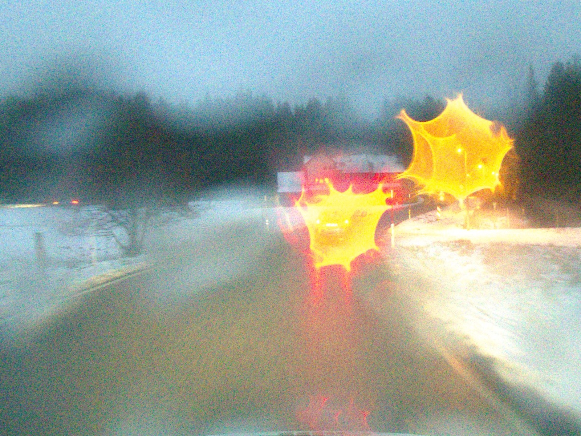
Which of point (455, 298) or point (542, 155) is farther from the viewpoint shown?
point (542, 155)

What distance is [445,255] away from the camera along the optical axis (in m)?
20.2

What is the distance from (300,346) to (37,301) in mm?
5362

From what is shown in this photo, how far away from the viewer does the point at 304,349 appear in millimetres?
6852

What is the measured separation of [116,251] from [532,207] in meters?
31.7

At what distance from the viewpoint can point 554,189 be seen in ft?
199

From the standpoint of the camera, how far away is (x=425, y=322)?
28.2 ft

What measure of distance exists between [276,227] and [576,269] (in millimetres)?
25083

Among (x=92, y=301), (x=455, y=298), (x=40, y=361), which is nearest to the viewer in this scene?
(x=40, y=361)

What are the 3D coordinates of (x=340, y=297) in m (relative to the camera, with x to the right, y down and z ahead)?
(0.96, 1.44, 11.18)

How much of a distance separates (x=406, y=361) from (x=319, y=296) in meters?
4.44

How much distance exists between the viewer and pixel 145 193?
3478cm

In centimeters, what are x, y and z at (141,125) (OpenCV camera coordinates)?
(-885, -520, 3484)

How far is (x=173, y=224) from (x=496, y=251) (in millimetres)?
23091

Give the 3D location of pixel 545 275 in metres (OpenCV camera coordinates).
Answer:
(5.47, 1.17, 12.58)

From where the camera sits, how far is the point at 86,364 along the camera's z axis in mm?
6021

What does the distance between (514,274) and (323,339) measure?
7.80 m

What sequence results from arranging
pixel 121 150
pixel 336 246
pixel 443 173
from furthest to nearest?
pixel 443 173 → pixel 121 150 → pixel 336 246

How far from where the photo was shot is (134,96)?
3681 centimetres

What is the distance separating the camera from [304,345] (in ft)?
22.7

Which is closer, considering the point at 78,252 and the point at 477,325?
the point at 477,325

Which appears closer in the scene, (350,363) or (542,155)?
(350,363)

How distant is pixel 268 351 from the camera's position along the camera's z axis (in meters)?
6.82
